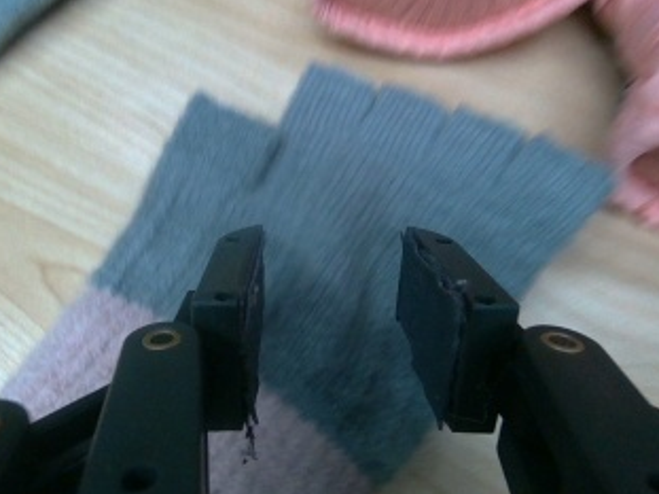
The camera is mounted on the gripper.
which one closer to camera, the point at x=452, y=374 or the grey ribbed palm at x=348, y=300? -> the point at x=452, y=374
Less than 0.06 m from the camera: is that where the point at x=62, y=187 is? -> no
I want to know how far the point at x=70, y=107 is from the camera. -> 0.149 m
whats closer to the camera the point at x=181, y=24 or the point at x=83, y=425 -> the point at x=83, y=425
the camera and the point at x=329, y=215 more than 0.074 m apart? -> yes
